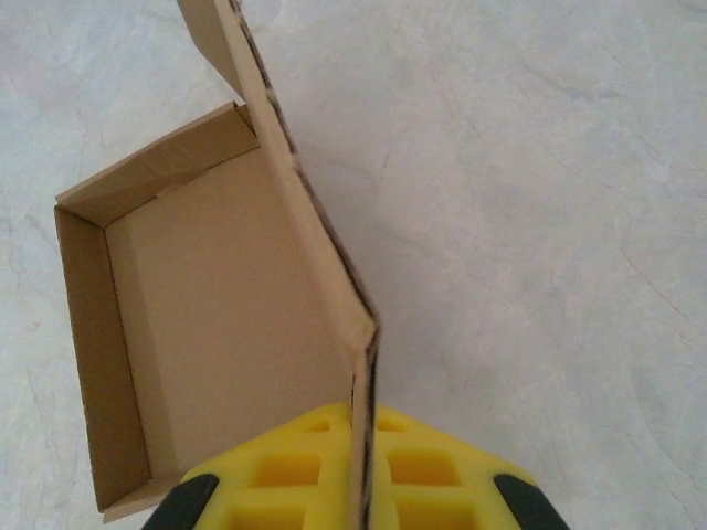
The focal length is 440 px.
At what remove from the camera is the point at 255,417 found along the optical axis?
0.830 ft

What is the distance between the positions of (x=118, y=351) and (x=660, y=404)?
308 millimetres

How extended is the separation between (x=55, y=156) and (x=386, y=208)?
0.943ft

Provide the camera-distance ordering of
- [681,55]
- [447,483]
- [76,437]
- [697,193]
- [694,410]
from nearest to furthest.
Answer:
[447,483] → [694,410] → [697,193] → [681,55] → [76,437]

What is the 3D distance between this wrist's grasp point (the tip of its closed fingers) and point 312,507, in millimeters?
34

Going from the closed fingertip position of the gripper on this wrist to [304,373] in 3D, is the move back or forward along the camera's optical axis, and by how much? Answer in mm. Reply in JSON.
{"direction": "forward", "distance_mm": 160}

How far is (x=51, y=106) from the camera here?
1.236 ft

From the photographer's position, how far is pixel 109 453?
9.51 inches

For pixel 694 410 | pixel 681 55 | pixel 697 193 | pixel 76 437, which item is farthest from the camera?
pixel 76 437

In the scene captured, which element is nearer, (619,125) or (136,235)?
(619,125)

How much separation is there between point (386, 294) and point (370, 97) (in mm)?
137

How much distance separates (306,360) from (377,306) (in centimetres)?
5.2

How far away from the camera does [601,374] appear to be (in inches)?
8.53

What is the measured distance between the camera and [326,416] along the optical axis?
85 millimetres

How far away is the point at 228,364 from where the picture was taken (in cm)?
26.6

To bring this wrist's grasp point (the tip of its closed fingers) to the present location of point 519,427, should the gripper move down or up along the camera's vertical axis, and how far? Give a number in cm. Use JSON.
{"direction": "down", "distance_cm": 4.7}

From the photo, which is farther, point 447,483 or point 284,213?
point 284,213

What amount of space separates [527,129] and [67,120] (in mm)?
365

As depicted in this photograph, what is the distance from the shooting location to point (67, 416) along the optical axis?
29.1 centimetres

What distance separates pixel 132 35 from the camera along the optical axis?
374 millimetres

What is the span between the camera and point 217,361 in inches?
10.55

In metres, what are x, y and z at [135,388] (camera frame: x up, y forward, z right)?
(-0.078, 0.278, -0.137)

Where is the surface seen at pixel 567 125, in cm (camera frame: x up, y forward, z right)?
(8.3, 25.4, 12.9)

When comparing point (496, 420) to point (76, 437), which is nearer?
point (496, 420)

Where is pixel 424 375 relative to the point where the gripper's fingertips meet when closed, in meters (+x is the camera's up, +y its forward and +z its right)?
(-0.025, 0.146, 0.041)

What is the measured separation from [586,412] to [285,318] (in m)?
0.169

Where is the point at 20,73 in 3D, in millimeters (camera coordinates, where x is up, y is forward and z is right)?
(179, 399, -304)
